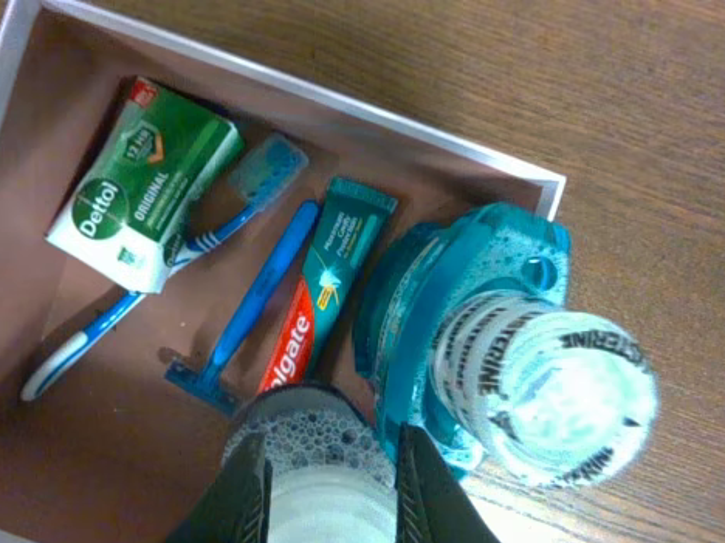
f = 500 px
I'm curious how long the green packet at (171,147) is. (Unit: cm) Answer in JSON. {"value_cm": 8.6}
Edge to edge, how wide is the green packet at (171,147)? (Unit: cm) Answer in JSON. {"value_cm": 4.7}
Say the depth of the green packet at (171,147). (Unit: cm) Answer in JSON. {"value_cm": 22.1}
